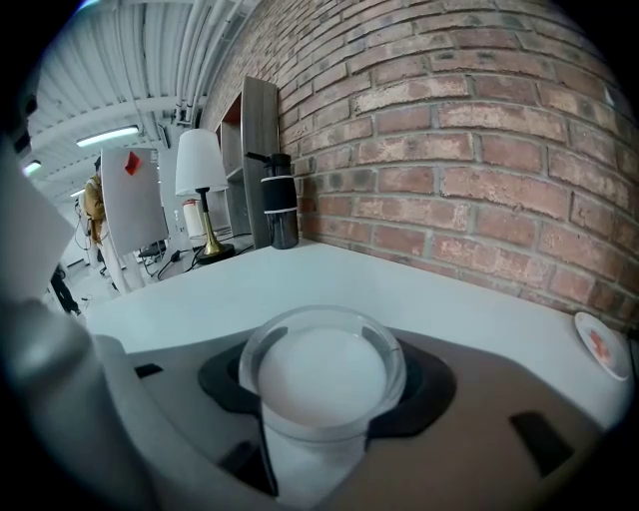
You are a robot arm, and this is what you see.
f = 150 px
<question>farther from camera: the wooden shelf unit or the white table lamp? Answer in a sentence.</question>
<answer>The wooden shelf unit sits farther back.</answer>
